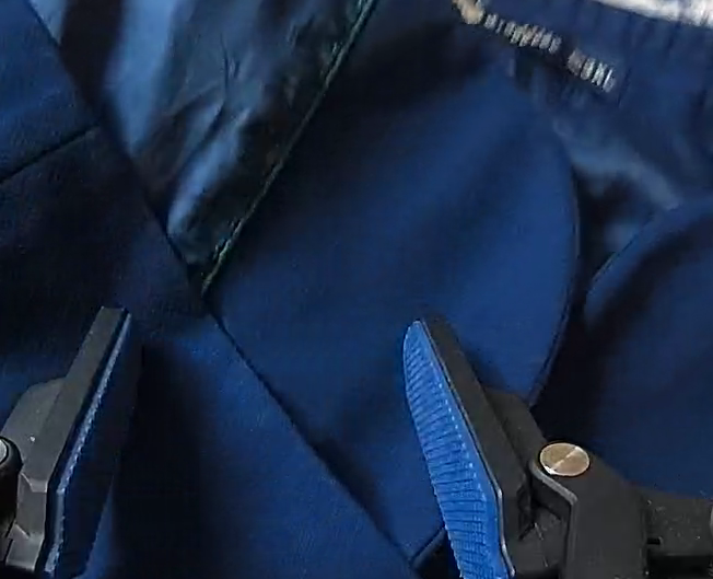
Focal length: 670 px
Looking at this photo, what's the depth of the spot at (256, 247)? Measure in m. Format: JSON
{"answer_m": 0.122}
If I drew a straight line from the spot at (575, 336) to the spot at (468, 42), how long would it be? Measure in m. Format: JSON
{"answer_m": 0.069}
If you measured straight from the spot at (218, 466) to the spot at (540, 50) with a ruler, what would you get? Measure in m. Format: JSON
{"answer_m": 0.124}
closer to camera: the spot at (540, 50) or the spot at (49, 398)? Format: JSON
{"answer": "spot at (49, 398)"}
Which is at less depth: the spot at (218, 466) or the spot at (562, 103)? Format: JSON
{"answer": "spot at (218, 466)"}
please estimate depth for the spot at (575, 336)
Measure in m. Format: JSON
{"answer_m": 0.128}
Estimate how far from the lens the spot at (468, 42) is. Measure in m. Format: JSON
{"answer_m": 0.143}
